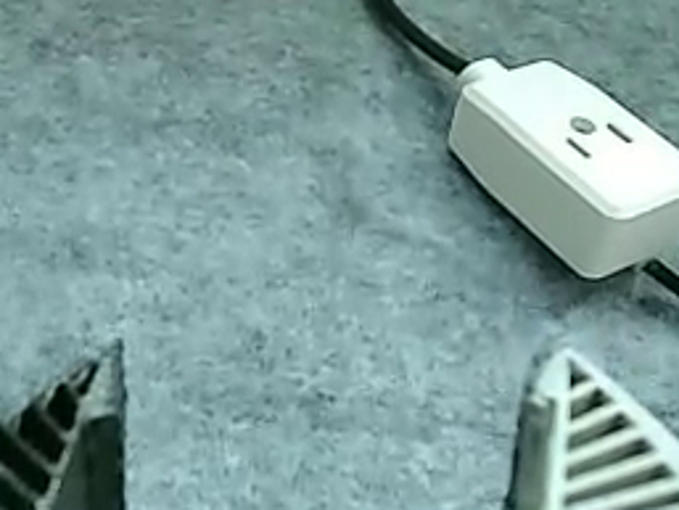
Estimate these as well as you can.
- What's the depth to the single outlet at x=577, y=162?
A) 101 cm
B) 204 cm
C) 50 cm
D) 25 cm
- D)
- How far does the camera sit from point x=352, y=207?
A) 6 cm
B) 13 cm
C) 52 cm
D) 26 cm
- D)
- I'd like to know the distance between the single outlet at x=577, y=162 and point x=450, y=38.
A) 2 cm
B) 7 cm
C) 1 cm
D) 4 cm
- B)
